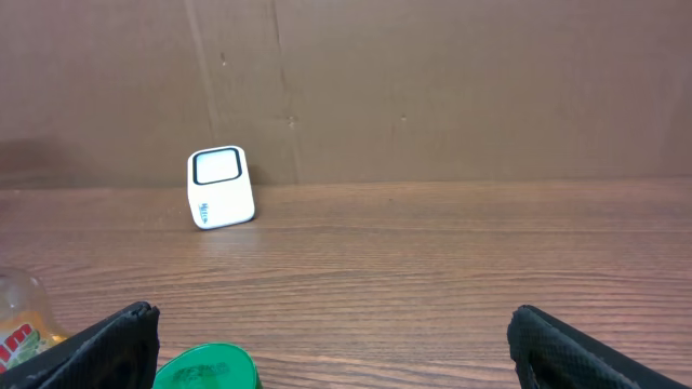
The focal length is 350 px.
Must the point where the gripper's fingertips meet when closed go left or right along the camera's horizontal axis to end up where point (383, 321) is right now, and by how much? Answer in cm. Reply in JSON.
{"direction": "right", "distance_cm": 3.9}

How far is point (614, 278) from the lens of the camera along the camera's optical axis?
368 millimetres

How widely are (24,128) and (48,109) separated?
0.080m

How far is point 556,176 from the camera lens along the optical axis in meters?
0.584

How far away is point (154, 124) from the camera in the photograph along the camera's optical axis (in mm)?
650

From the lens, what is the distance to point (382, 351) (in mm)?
307

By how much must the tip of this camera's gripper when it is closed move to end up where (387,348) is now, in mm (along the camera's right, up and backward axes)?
(40, -102, -214)

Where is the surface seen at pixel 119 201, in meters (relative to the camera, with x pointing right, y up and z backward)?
(-0.415, -0.015, -0.646)

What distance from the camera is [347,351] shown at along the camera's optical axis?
310mm

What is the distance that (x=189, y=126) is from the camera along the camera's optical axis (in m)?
0.639

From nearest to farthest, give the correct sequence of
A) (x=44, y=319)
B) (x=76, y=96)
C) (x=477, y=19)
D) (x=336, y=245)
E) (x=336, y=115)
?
1. (x=44, y=319)
2. (x=336, y=245)
3. (x=477, y=19)
4. (x=336, y=115)
5. (x=76, y=96)

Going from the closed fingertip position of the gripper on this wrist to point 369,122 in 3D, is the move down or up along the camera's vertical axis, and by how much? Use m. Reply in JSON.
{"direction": "up", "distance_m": 0.153}

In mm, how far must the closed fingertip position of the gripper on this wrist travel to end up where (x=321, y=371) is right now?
230

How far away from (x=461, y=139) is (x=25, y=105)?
82.0 cm

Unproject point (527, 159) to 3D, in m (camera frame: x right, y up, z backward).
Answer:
(0.305, 0.056, -0.578)

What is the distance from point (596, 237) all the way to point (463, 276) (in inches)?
7.63

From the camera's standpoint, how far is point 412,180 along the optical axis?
625mm

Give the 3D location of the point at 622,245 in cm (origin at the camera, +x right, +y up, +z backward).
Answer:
(33.5, -6.3, -41.6)

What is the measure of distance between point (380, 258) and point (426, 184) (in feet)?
0.764

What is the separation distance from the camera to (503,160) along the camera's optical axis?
0.584 metres

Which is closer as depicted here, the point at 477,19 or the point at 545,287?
the point at 545,287

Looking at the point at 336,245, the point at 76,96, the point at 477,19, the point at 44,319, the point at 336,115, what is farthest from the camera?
the point at 76,96

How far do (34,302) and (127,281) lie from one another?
0.649 ft

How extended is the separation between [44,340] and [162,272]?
0.200 metres

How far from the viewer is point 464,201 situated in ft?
1.793

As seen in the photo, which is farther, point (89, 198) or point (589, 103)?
point (89, 198)

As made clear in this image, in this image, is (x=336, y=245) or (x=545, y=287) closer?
(x=545, y=287)
